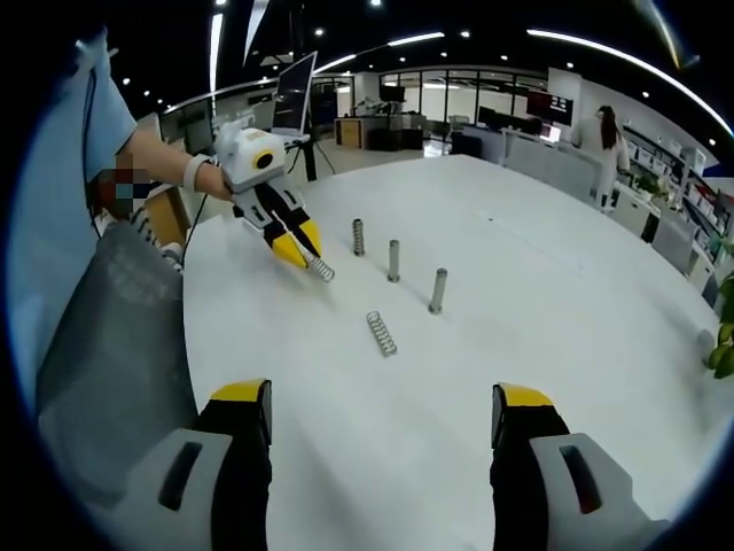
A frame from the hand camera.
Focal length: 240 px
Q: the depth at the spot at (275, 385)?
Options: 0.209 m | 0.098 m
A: 0.209 m
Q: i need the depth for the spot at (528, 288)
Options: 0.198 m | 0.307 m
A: 0.307 m
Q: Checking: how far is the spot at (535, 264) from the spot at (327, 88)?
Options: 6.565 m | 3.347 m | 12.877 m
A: 6.565 m
